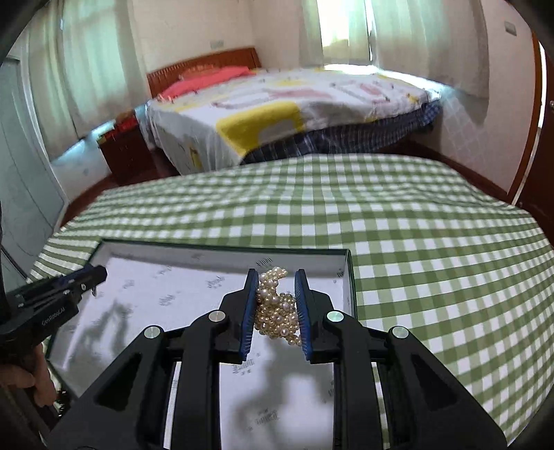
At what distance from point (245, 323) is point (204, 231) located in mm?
207

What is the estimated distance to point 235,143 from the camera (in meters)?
0.430

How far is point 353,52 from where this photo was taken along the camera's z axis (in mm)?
1139

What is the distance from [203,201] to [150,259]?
128 mm

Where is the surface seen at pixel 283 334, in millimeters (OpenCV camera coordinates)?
(3, 60, 104)

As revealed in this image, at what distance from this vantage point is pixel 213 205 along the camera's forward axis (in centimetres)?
29.9

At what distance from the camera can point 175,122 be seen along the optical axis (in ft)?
2.292

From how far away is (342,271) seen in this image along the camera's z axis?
188 millimetres

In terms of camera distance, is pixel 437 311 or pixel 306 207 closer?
pixel 437 311

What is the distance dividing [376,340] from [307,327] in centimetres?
2.8

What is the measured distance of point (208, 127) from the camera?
0.434m

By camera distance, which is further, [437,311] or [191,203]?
[191,203]

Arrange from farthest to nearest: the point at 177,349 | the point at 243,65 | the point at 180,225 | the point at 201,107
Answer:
the point at 243,65 > the point at 201,107 > the point at 180,225 > the point at 177,349

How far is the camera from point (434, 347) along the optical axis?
12.3 cm

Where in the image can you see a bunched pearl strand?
[277,308]

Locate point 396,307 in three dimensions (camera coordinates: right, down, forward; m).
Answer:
(0.108, 0.076, 0.160)

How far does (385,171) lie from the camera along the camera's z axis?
0.338m

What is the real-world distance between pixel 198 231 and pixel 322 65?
1.881 meters
